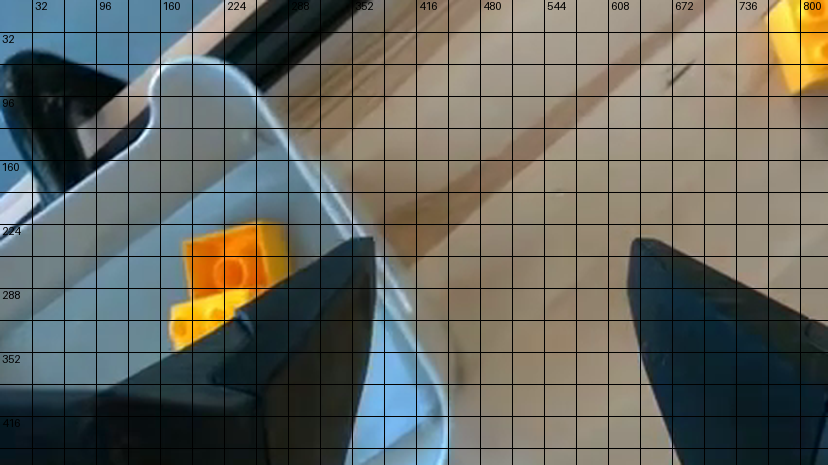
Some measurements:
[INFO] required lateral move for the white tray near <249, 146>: left
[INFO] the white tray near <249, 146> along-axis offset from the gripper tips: 14.2 cm
